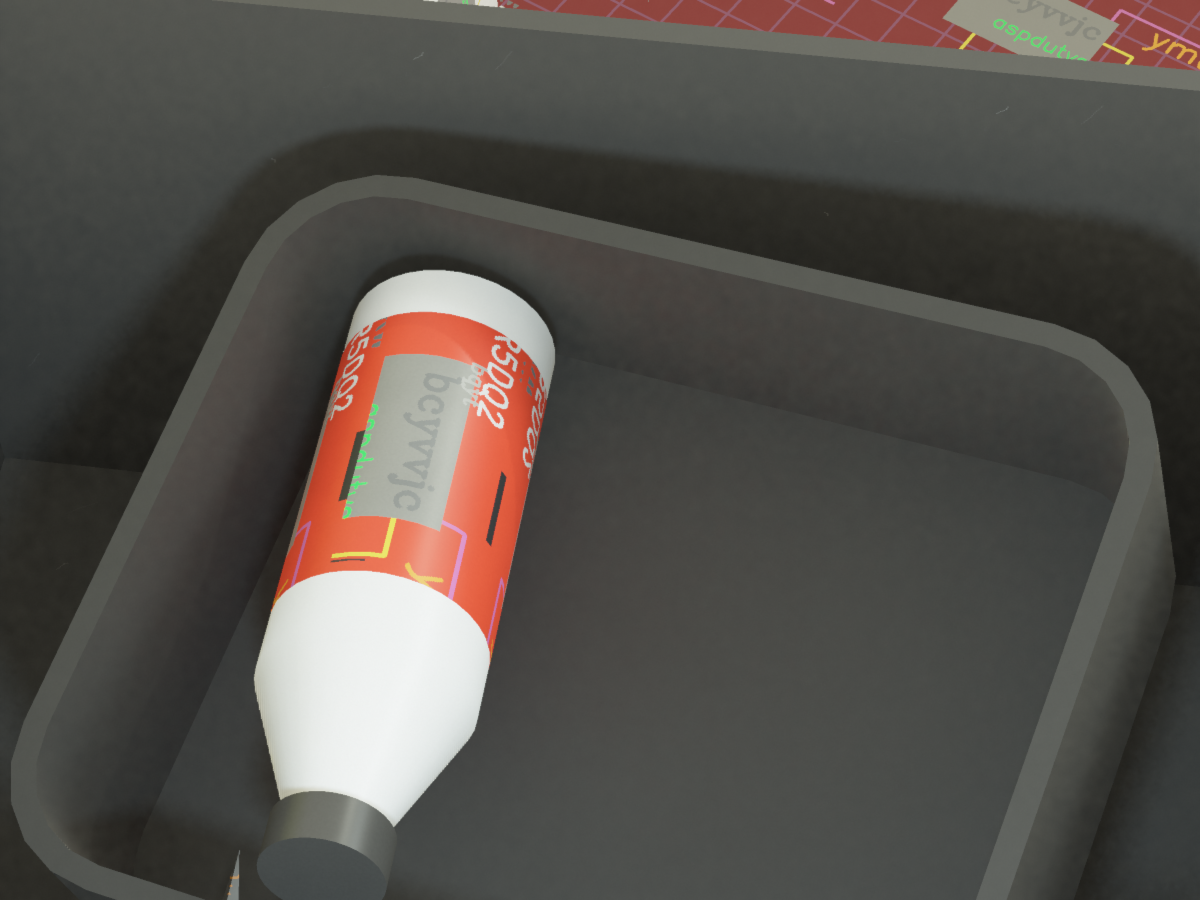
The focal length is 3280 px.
- Compute the depth of the bottle seen at (396, 572) in camera coordinates. Answer in centimeters. Just the number.
= 77.0
- At what distance from the camera does the surface at (253, 845) appear in centimeters? Just the number.
= 83.0
- In this photo, does the surface at (9, 438) lie less than 200 cm from the point the shot was taken from?
= yep
- distance camera the surface at (872, 550)
Answer in centimeters. Just the number.
= 83.2
- Camera distance of the surface at (956, 34) in centimeters? Just the number.
= 237.9
- How far from the camera would you say the surface at (945, 266) is in centimeters? Just the number.
= 88.7
